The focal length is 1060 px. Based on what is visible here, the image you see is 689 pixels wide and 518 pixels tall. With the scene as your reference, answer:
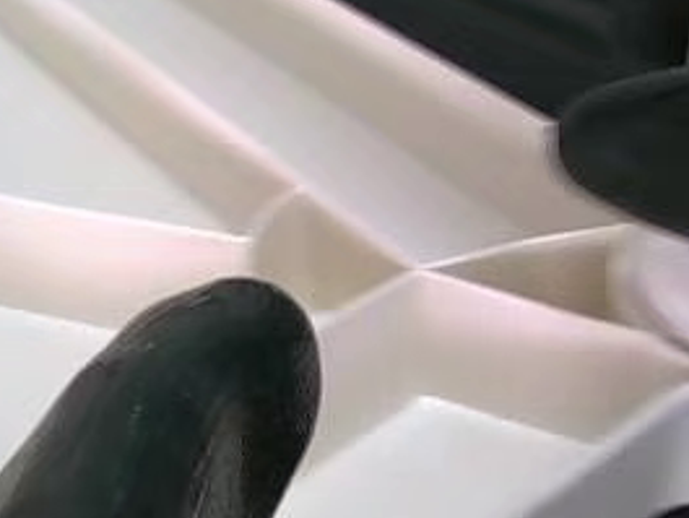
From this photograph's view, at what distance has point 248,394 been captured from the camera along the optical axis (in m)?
0.084

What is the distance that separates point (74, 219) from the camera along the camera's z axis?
15.6 cm

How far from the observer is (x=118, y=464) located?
2.63 inches

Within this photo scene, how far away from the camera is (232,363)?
0.271 ft
